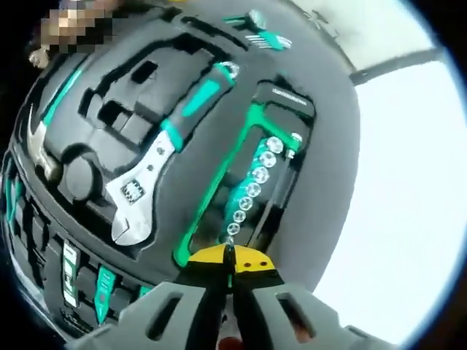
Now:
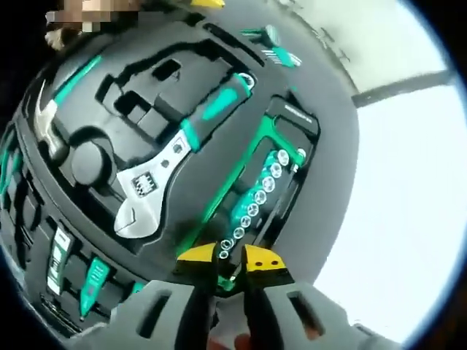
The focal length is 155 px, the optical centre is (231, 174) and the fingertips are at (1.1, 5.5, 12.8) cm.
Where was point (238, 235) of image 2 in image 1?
[233, 231]
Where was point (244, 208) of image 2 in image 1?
[236, 202]
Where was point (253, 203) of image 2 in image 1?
[246, 197]
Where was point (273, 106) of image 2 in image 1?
[261, 92]
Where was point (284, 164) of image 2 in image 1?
[277, 152]
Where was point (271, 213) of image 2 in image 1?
[267, 204]
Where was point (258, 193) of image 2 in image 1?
[251, 185]
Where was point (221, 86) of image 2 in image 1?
[201, 79]
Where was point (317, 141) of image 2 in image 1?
[313, 123]
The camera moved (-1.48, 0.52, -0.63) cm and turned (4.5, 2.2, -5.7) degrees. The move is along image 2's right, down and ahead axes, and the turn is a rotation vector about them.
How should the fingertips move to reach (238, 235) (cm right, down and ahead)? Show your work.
Same point in image 1: (233, 231)
Lens distortion: too large to triangulate
Depth by eye ≈ 13.5 cm
Right of the camera ≈ 0.6 cm
Down from the camera ≈ 5.7 cm
Offset = (right, down, depth) − fingertips = (0.6, 5.7, 13.5) − (1.1, 5.5, 12.8) = (-0.5, 0.2, 0.7) cm
Would closing now pinch that exact spot? maybe
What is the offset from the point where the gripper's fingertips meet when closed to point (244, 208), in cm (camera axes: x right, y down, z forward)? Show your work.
Same point in image 1: (236, 202)
Lens distortion: small
Corrected for the turn = (236, 202) rotated by (-4.5, -2.2, 5.7) degrees = (227, 215)
Disparity in x = 227 − 244 = -17 px
Pixels from centre = 227 − 231 = -4 px
Depth = (focal length × move right − pixels from centre × move ahead) / disparity = (155 × (-1.48) − (-4) × (-0.63)) / (-17) = (-229.4 − 2.52) / (-17) = -231.92 / (-17) = 13.6 cm
Right of the camera = (x − centre x) × depth / focal length = (244 − 231) × 13.6 / 155 = 1.1 cm
Down from the camera = (y − centre y) × depth / focal length = (208 − 174) × 13.6 / 155 = 3.0 cm
Offset = (right, down, depth) − fingertips = (1.1, 3.0, 13.6) − (1.1, 5.5, 12.8) = (0.0, -2.5, 0.8) cm
Would closing now pinch that exact spot? no
